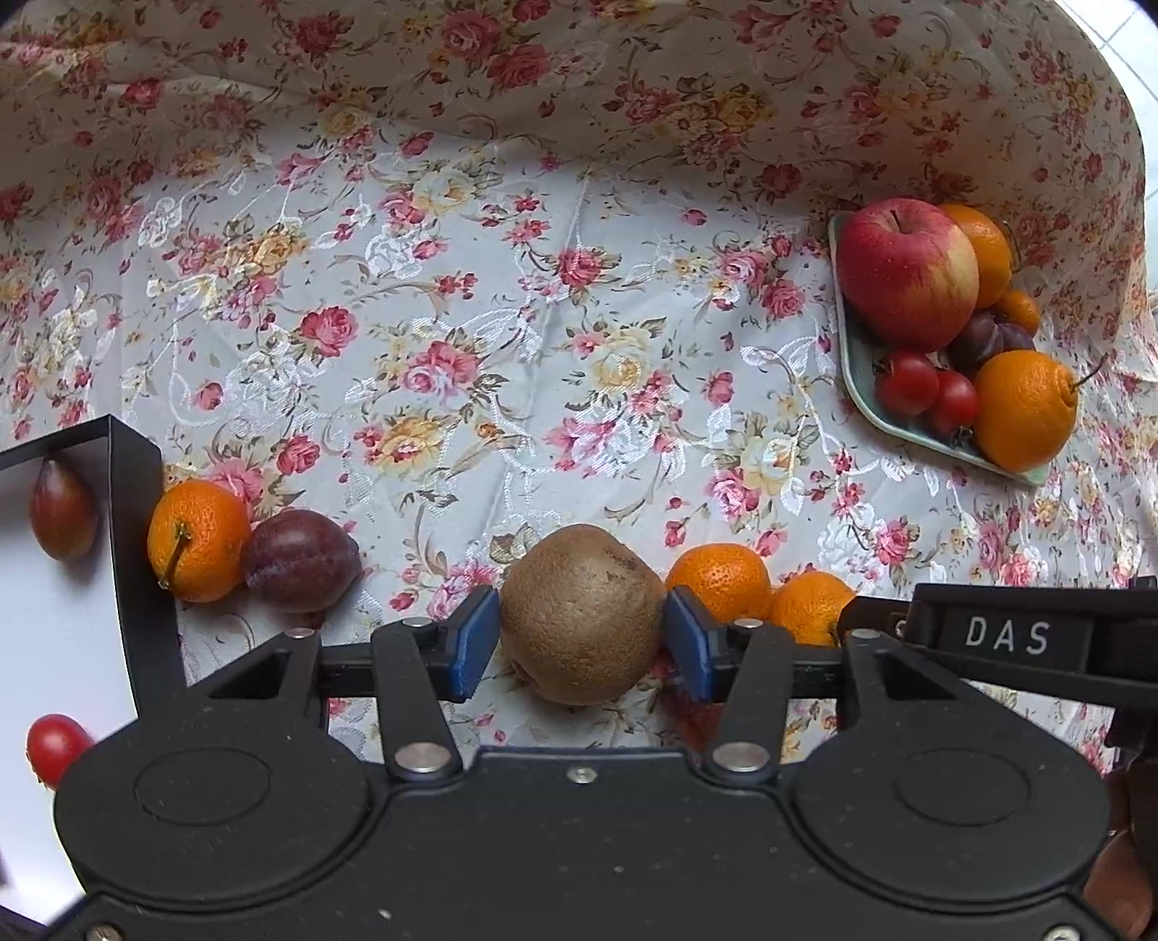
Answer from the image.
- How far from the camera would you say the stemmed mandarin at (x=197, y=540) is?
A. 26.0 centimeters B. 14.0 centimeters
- B
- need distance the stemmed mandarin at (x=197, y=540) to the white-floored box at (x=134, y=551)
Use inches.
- 1.1 inches
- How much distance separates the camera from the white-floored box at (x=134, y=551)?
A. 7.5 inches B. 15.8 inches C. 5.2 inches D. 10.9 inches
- C
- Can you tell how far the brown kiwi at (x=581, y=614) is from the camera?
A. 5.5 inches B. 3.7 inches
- A
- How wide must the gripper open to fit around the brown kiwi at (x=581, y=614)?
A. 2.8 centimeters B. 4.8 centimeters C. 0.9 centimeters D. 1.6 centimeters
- B
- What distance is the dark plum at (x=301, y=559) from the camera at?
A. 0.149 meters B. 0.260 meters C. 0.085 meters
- A
